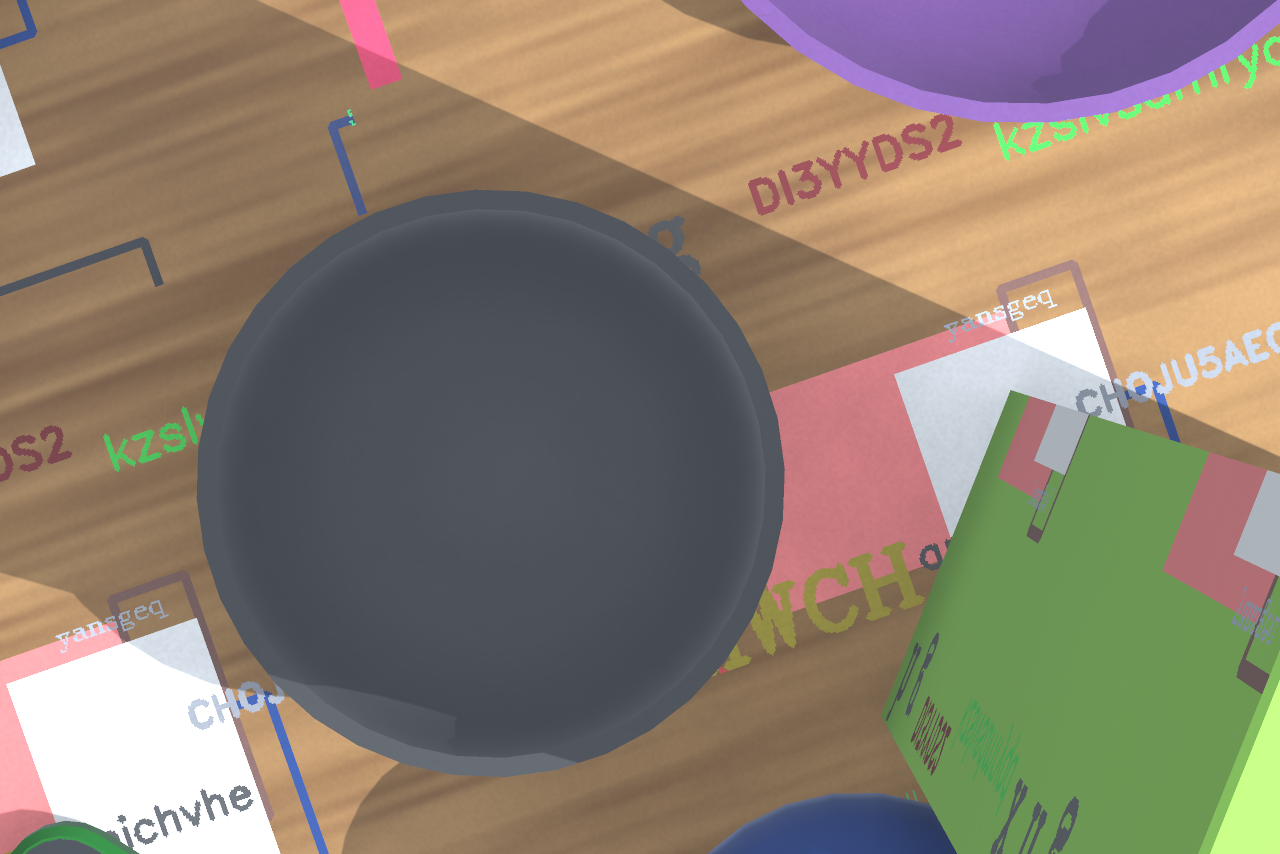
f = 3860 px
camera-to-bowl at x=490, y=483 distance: 62.3 centimeters.
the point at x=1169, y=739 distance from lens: 36.7 centimeters.
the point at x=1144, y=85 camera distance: 59.8 centimeters.
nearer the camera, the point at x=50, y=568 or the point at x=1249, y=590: The point at x=1249, y=590.
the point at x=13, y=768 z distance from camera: 62.9 centimeters.
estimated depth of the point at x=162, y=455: 62.7 centimeters.
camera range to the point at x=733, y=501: 61.0 centimeters.
